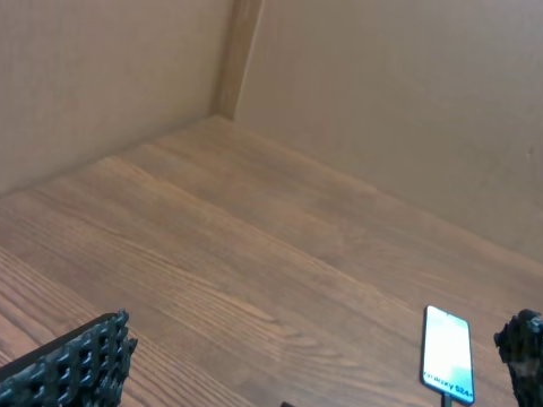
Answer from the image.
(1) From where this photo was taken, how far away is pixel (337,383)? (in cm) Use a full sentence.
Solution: Relative to the camera, pixel (337,383) sits at a depth of 46.5 cm.
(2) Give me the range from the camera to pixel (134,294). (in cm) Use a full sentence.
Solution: From the viewpoint of this photo, pixel (134,294) is 50.9 cm away.
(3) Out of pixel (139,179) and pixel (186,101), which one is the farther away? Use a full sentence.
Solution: Of the two, pixel (139,179) and pixel (186,101), the farther is pixel (186,101).
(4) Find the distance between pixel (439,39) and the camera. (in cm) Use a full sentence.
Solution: Along the camera's viewing axis, pixel (439,39) is 75.1 cm out.
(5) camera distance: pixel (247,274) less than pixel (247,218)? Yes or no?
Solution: Yes
